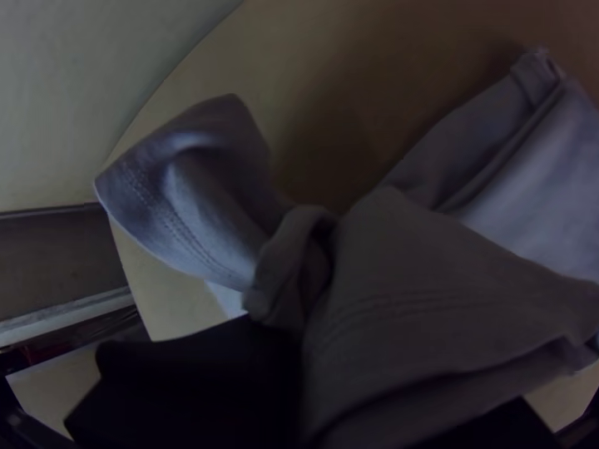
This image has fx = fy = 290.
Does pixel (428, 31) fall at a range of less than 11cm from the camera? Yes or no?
No

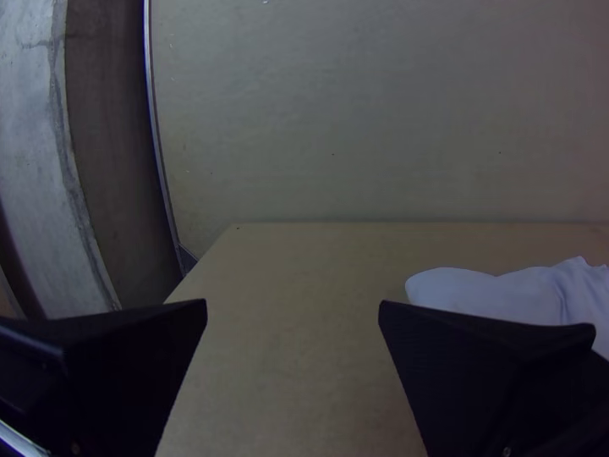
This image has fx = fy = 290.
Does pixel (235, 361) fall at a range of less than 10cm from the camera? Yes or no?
No

